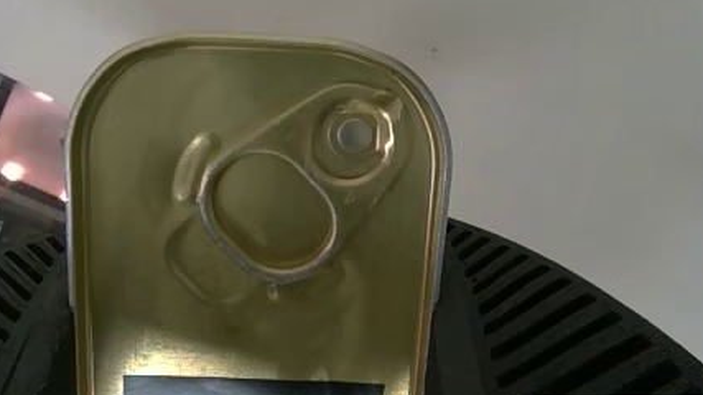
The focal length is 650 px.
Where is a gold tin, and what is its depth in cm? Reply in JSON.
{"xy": [260, 325], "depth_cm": 9.3}
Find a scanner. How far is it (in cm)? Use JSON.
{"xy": [22, 144], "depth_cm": 21.2}
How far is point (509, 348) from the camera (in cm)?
8.4
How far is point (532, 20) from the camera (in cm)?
20.3
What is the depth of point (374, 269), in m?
0.092
